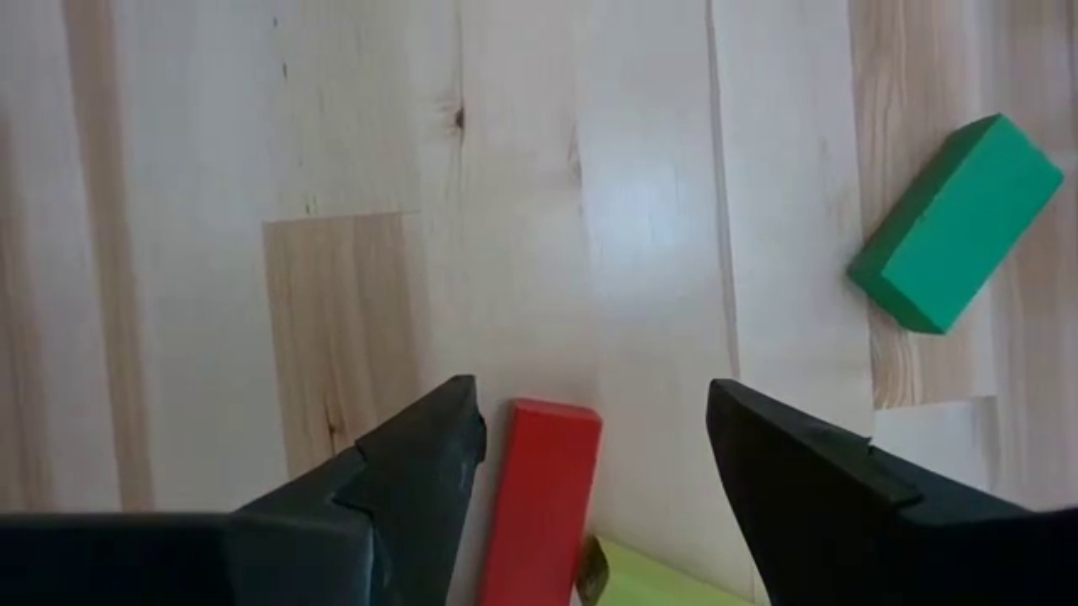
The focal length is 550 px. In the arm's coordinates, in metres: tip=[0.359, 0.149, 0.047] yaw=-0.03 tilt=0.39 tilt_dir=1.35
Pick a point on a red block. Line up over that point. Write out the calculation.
Red block: pixel (548, 468)
Where the gripper would land: (572, 373)
Offset right in the picture ≈ -0.008 m
Offset up in the picture ≈ -0.024 m
Picture right, in the arm's axes = (cos(yaw), sin(yaw)) = (cos(-0.03), sin(-0.03)) = (1.000, -0.030)
Picture up, in the arm's axes = (-sin(yaw), cos(yaw)) = (0.030, 1.000)
Move = offset right · picture right + offset up · picture up = -0.008 · (1.000, -0.030) + (-0.024) · (0.030, 1.000) = (-0.009, -0.024) m
Target = tip + move = (0.359, 0.149) + (-0.009, -0.024) = (0.350, 0.125) m
Distance to move = √((-0.009)² + (-0.024)²) = 0.026 m
Lined up before the move (within 0.02 m)? 0.026 ≥ 0.02, so no
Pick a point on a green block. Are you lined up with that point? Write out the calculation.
Green block: pixel (974, 199)
Where the gripper would land: (572, 373)
Offset right in the picture ≈ 0.115 m
Offset up in the picture ≈ 0.050 m
Picture right, in the arm's axes = (cos(yaw), sin(yaw)) = (cos(-0.03), sin(-0.03)) = (1.000, -0.030)
Picture up, in the arm's axes = (-sin(yaw), cos(yaw)) = (0.030, 1.000)
Move = offset right · picture right + offset up · picture up = 0.115 · (1.000, -0.030) + 0.050 · (0.030, 1.000) = (0.117, 0.047) m
Target = tip + move = (0.359, 0.149) + (0.117, 0.047) = (0.476, 0.196) m
Distance to move = √(0.117² + 0.047²) = 0.126 m
Lined up (within 0.02 m)? 0.126 ≥ 0.02, so no
